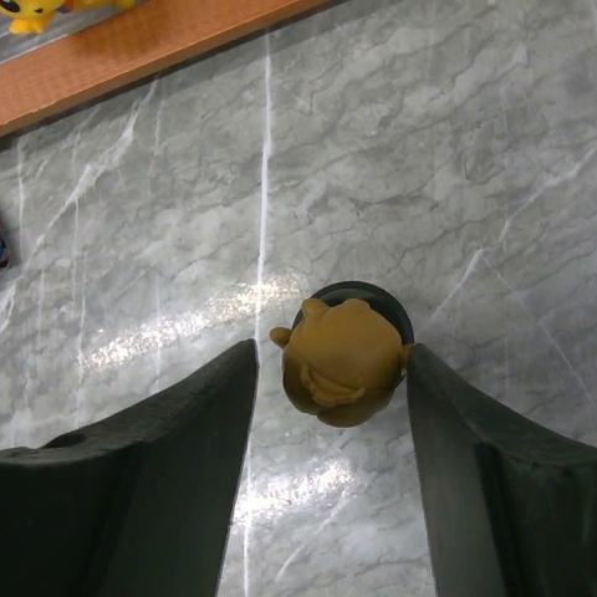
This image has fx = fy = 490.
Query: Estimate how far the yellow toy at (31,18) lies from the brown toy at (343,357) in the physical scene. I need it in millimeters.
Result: Approximately 143 millimeters.
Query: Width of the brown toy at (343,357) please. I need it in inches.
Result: Approximately 1.4 inches.
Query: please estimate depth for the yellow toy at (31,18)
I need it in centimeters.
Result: Maybe 15.1 centimeters.
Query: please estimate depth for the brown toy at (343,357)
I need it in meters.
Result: 0.138 meters.
